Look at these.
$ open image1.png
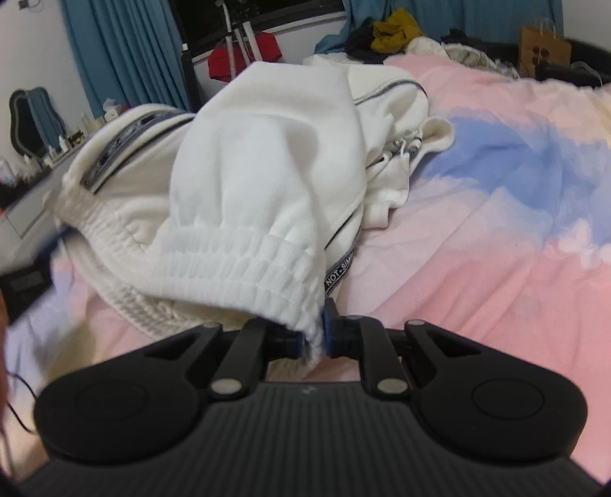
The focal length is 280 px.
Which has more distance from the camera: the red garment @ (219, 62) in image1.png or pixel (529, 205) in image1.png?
The red garment @ (219, 62) in image1.png.
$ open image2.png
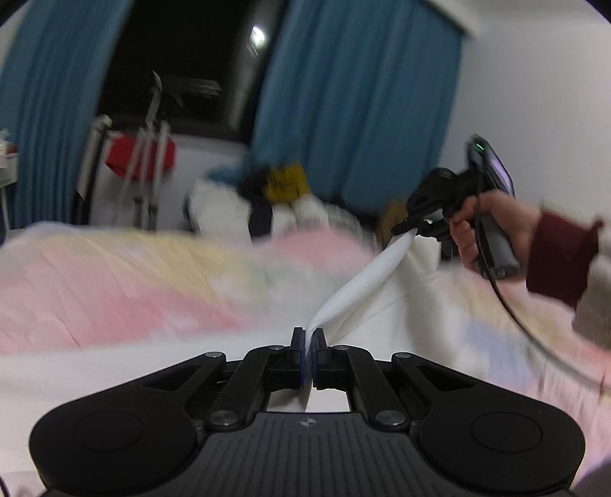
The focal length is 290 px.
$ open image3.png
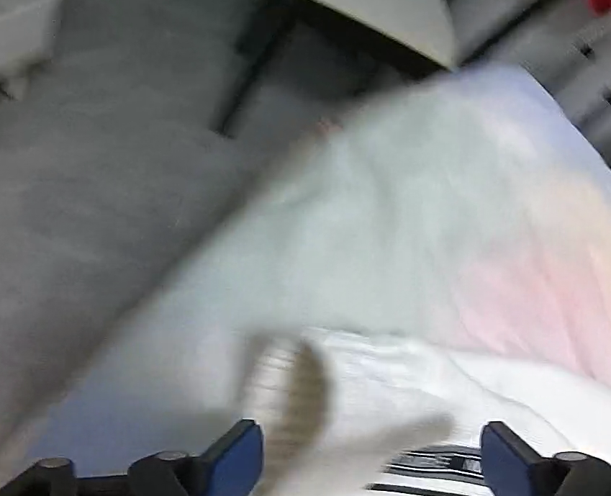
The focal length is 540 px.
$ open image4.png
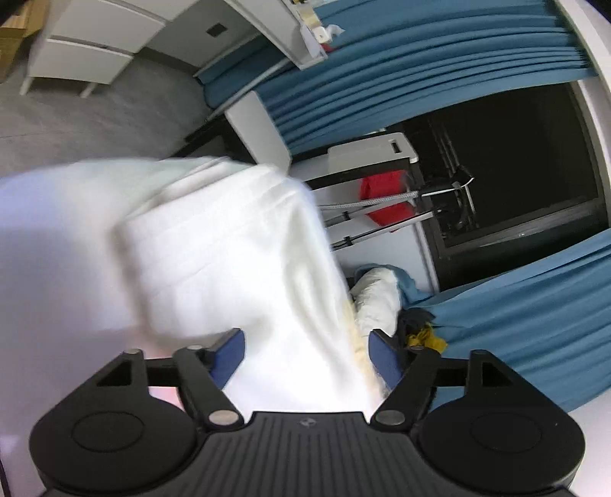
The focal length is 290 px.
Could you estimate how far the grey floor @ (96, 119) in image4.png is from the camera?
891 millimetres.
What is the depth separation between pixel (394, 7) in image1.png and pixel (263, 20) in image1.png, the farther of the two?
248 millimetres.
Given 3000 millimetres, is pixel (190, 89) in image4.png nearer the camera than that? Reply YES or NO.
YES.
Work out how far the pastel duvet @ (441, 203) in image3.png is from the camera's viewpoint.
368 millimetres.
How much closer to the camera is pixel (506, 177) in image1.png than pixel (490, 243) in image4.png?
1331 millimetres.
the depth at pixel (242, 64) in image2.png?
1573 millimetres.
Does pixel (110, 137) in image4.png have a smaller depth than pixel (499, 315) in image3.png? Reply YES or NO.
NO.
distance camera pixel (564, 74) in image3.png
1361 millimetres.
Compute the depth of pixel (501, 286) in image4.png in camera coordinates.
1305 millimetres.
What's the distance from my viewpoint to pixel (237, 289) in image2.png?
473 millimetres.
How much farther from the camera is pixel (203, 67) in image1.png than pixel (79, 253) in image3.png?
493 millimetres.
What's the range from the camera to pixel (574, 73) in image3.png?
1338 millimetres.
